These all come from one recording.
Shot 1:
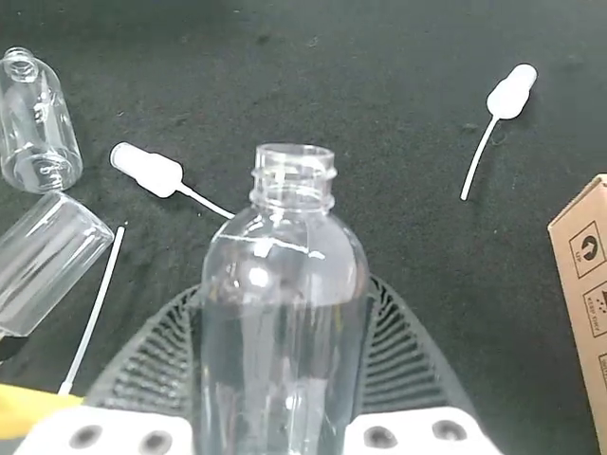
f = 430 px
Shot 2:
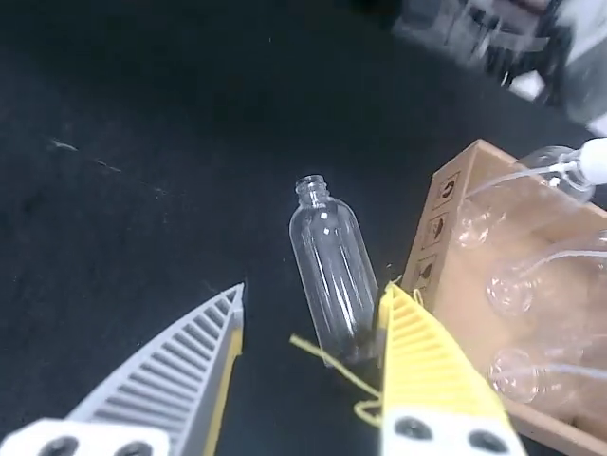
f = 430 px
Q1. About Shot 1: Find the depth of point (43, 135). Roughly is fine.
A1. Estimated at 26 centimetres.

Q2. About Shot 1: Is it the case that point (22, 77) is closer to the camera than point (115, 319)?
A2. No

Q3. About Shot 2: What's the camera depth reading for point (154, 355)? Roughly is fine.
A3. Around 9 centimetres.

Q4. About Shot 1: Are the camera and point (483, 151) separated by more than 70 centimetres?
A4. No

